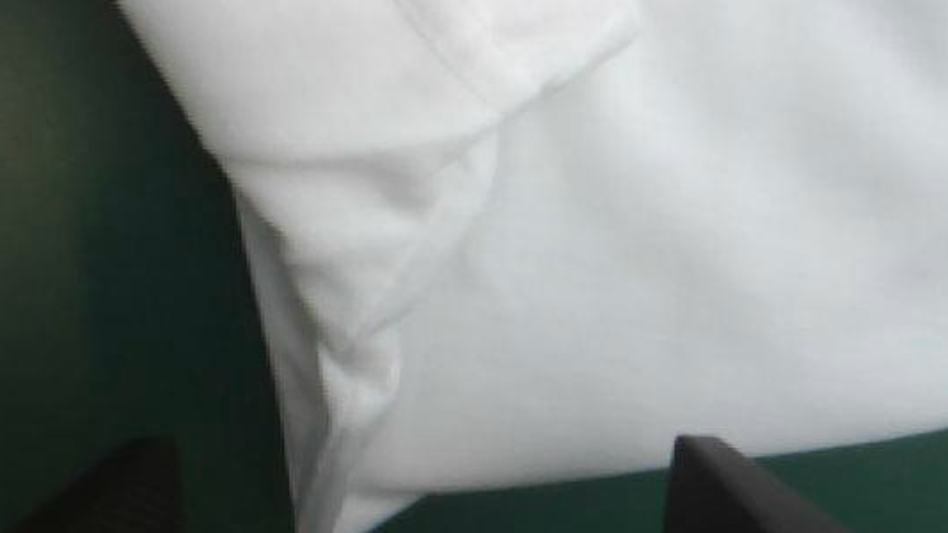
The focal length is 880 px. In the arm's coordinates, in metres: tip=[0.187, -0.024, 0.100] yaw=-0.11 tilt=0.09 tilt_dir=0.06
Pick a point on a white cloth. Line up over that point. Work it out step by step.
White cloth: pixel (526, 279)
Going straight down, the gripper lands at: (419, 418)
Gap right in the image ≈ 0.018 m
Gap up in the image ≈ 0.022 m
Image right, in the arm's axes = (cos(yaw), sin(yaw)) = (cos(-0.11), sin(-0.11)) = (0.994, -0.110)
Image up, in the arm's axes = (-sin(yaw), cos(yaw)) = (0.110, 0.994)
Move = gap right × image right + gap up × image up = 0.018 × (0.994, -0.110) + 0.022 × (0.110, 0.994) = (0.020, 0.020) m
Target = tip + move = (0.187, -0.024) + (0.020, 0.020) = (0.207, -0.004) m
Length of the move = √(0.020² + 0.020²) = 0.028 m
Lined up already (within 0.02 m)? 0.028 ≥ 0.02, so no
